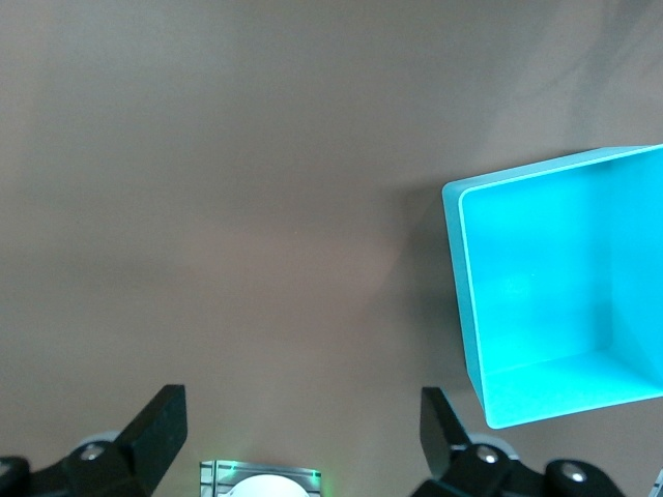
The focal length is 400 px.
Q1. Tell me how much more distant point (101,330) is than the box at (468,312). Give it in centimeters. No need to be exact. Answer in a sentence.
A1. How much farther point (101,330) is than the box at (468,312) from the camera: 8 centimeters.

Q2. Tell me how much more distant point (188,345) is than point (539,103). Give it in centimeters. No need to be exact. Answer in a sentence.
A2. How much farther point (188,345) is than point (539,103) from the camera: 9 centimeters.

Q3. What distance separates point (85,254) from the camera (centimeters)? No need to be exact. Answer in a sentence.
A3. In this image, the depth of point (85,254) is roughly 54 centimeters.

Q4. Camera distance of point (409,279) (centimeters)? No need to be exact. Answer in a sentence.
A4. The estimated depth of point (409,279) from the camera is 56 centimeters.

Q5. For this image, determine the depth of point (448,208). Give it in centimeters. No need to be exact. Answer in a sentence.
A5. The estimated depth of point (448,208) from the camera is 50 centimeters.

